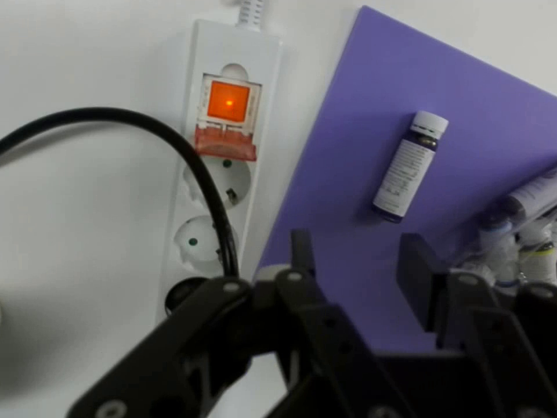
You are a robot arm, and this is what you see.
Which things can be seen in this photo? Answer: A power strip, a black cable, a purple mat, a small labelled bottle, more bottles in clear plastic, and a black gripper.
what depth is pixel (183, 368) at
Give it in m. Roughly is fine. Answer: Roughly 0.09 metres.
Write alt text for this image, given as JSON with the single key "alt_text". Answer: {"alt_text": "View past a black gripper of a white power strip with a glowing orange switch beside a purple mat holding small bottles"}
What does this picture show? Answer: A black gripper is over a pale surface with a white power strip, a purple mat, and a small dark bottle with a white cap lying near other bottles in clear plastic.
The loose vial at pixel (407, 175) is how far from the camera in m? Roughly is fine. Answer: Roughly 0.29 metres.
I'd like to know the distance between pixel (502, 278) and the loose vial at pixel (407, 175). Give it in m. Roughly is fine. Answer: Roughly 0.13 metres.
